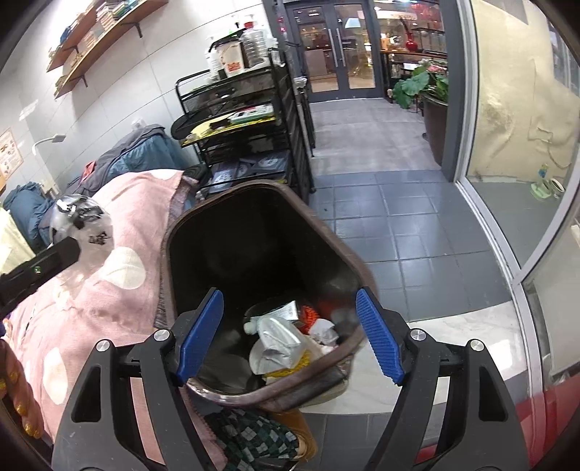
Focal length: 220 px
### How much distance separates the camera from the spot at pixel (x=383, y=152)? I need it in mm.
That's 1858mm.

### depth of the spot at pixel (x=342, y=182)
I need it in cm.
It's 146.5cm away.

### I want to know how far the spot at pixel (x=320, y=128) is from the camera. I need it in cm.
The depth is 253.9cm.

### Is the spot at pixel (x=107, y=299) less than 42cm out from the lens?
Yes

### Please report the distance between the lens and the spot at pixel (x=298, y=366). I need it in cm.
About 32.4cm.

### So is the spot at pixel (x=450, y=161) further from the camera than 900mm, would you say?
Yes

